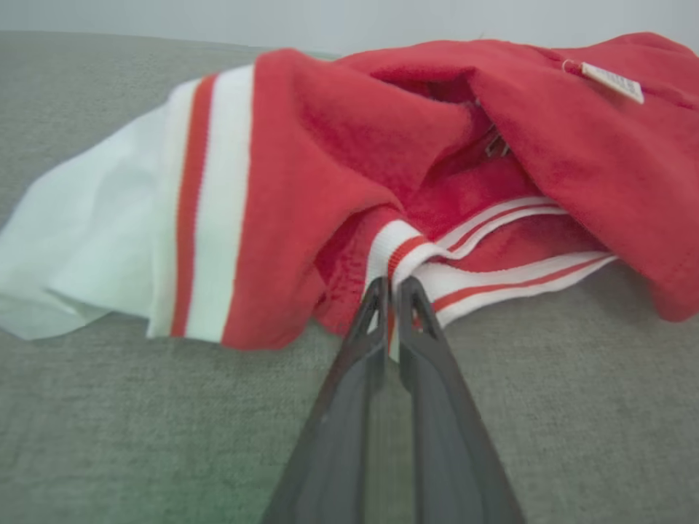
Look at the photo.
[INFO] proximity winner the garment seen at 577,161 vs pixel 174,271: pixel 174,271
[INFO] line length pixel 618,481 to the garment seen at 577,161 (inches): 4.4
[INFO] pixel 196,198 depth (inches): 3.7
[INFO] camera range to pixel 231,36 (inches): 18.4
[INFO] pixel 618,481 depth estimate (inches): 3.7
[INFO] greater camera distance (pixel 570,475, pixel 585,199): pixel 585,199
[INFO] pixel 553,22 camera distance (inches): 18.1
